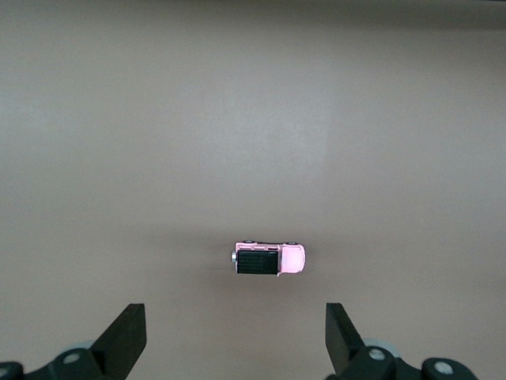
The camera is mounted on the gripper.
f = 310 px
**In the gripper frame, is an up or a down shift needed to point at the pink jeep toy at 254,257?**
down

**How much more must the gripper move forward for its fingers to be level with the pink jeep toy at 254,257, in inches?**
14.0 in

